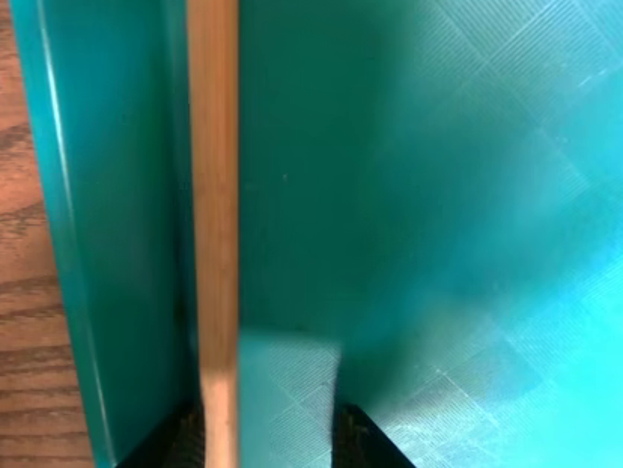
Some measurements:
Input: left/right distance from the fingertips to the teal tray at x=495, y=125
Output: right by 0.035 meters
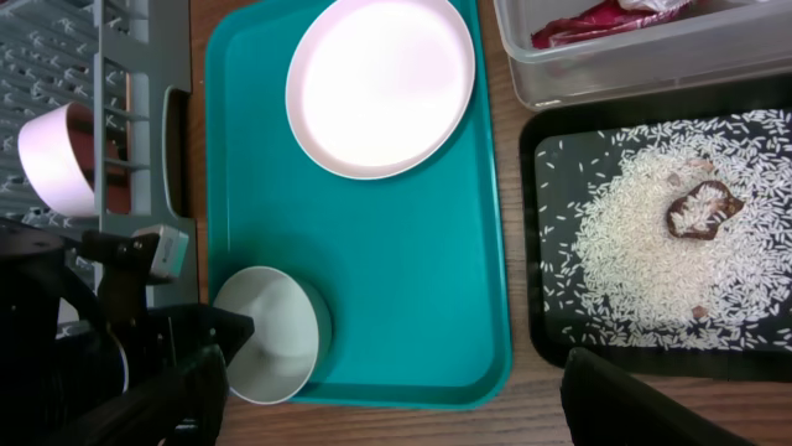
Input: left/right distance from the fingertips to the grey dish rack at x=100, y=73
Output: left by 0.283 meters
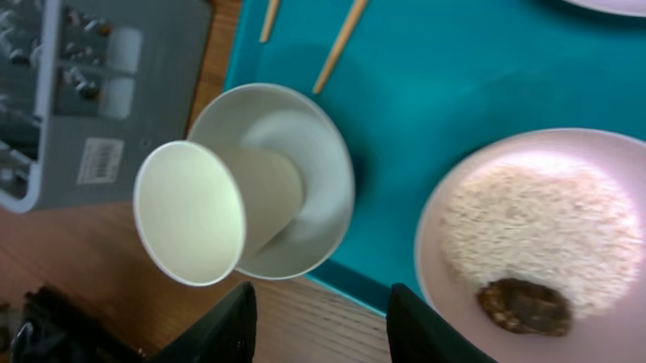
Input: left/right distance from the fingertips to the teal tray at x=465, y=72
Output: right by 0.085 meters
